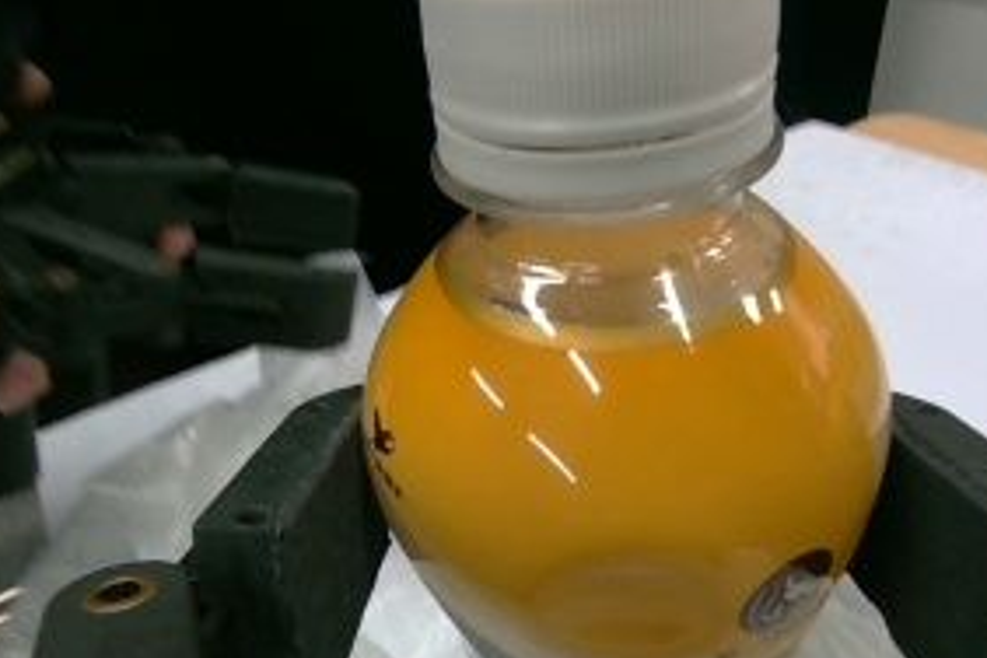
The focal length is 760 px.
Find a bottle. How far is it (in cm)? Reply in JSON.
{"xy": [631, 442], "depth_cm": 6.7}
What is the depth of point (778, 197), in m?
0.439
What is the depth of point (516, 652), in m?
0.078
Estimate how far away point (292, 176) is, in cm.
26.0
